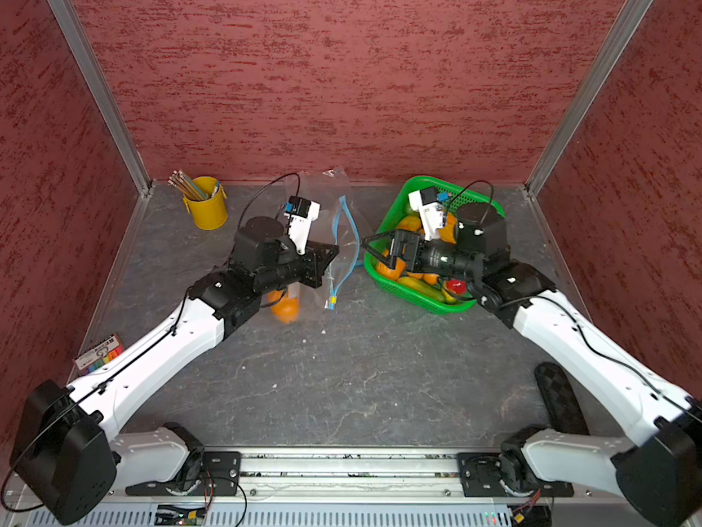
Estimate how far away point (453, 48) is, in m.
0.927
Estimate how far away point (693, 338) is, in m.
0.739
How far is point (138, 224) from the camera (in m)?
1.172
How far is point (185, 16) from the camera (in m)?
0.879
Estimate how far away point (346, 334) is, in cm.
93.4
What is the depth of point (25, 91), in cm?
77.1
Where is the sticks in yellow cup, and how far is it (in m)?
(177, 178), 0.998 m
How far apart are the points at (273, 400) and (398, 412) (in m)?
0.257
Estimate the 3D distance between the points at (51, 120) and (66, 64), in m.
0.147
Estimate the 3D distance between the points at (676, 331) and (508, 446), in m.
0.411
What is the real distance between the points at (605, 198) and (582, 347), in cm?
64.1
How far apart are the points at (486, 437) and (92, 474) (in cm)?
70.0
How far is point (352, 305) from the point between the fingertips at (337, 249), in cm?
26.9
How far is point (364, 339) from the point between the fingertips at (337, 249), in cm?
28.1
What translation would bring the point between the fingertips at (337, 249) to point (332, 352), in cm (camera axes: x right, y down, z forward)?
-0.5, 23.9, 14.9
